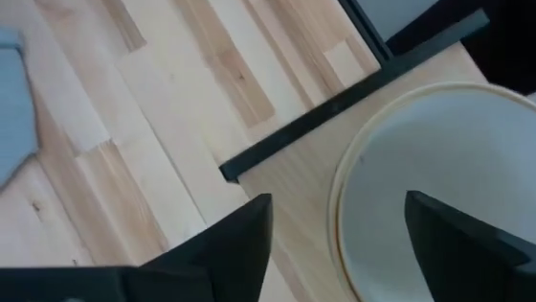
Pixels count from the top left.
Tell me how much farther the gripper must advance to line up with the grey cloth at pixel (17, 124).
Options: 0.23 meters | 0.16 meters

0.23 meters

Which direction and how far sideways to align the fingertips with the grey cloth at pixel (17, 124)?
Options: left by 0.33 meters | right by 0.33 meters

left by 0.33 meters

